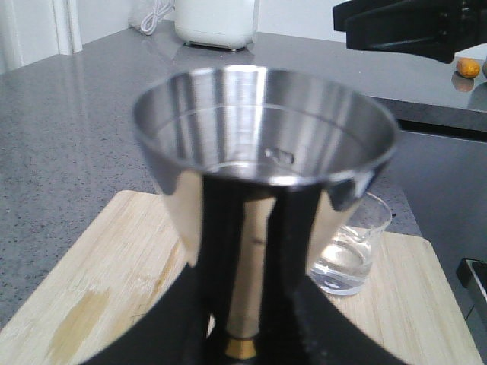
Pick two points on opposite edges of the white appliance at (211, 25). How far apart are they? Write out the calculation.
True size ≈ 21.4 cm
Edges: (175, 25), (256, 25)
Apparent size = 256 − 175 = 81 px
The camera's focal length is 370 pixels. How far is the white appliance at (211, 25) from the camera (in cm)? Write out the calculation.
Depth = focal length × true size ÷ apparent size = 370 × 21.4 ÷ 81 = 97.8 cm
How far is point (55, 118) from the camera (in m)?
0.511
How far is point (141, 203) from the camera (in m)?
0.331
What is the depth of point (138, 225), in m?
0.305
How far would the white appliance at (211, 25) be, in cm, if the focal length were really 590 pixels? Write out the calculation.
Depth = focal length × true size ÷ apparent size = 590 × 21.4 ÷ 81 = 155.9 cm
